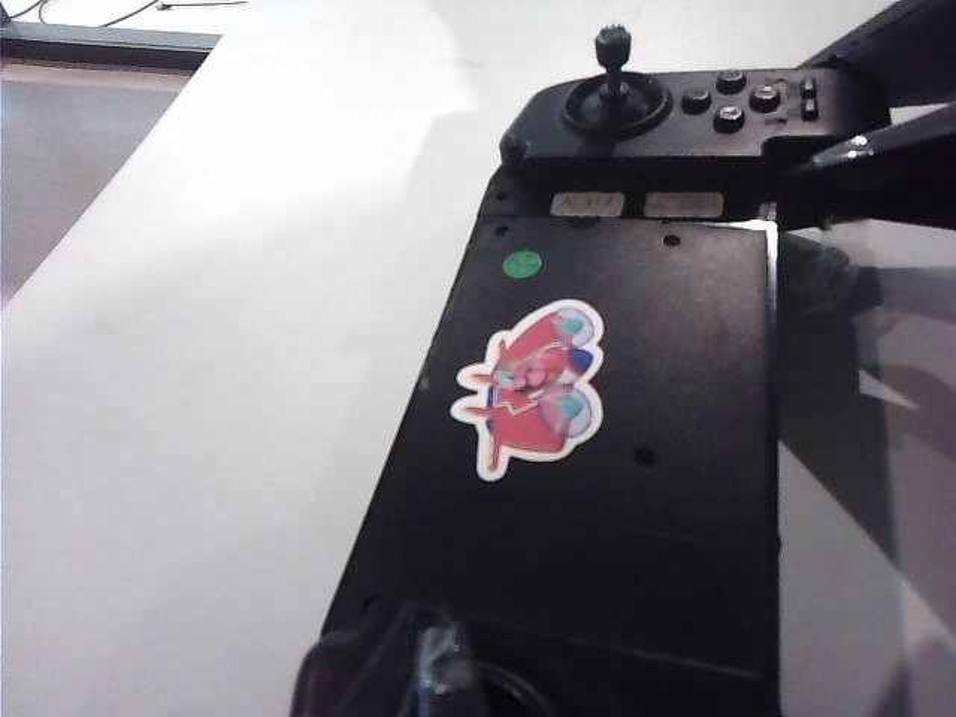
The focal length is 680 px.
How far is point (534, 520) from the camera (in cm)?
13.1
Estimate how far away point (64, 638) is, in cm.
15.0
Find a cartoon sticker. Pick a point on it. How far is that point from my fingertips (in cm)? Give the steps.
Where the fingertips would meet: at (424, 632), depth ≈ 9.5 cm
Cartoon sticker: at (532, 410), depth ≈ 14.9 cm
Ahead = object depth − fingertip depth = 14.9 − 9.5 = 5.4 cm
Right of the fingertips ≈ 1.8 cm
Down from the fingertips ≈ -2.7 cm
Distance = √(ahead² + right² + down²) = √(5.4² + 1.8² + (-2.7)²) = 6.3 cm
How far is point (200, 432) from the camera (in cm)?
18.2
